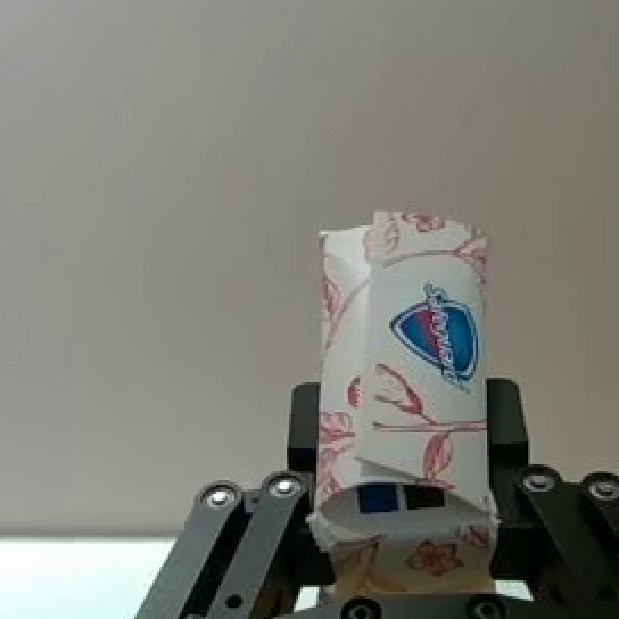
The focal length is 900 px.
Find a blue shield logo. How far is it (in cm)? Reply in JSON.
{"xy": [435, 328], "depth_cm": 15.3}
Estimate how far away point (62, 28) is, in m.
0.470
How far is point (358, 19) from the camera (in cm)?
44.0
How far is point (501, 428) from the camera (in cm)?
16.0
